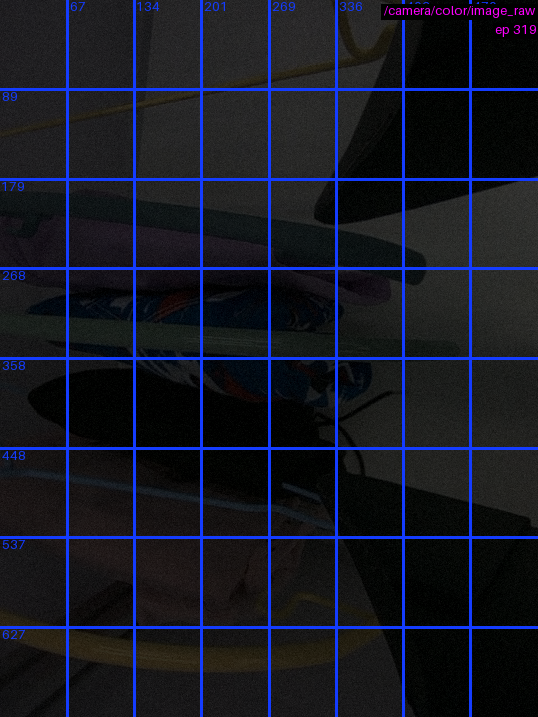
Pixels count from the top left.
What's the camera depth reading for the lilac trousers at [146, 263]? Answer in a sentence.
It's about 0.286 m away.
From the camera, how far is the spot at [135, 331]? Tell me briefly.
0.188 m from the camera.
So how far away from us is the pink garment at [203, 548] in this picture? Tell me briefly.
About 0.318 m.
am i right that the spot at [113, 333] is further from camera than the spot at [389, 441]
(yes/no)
no
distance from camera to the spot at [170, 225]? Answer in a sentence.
The depth is 0.177 m.
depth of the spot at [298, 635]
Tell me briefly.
Roughly 0.452 m from the viewpoint.
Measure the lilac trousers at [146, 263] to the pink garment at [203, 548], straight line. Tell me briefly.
Estimated: 0.206 m.
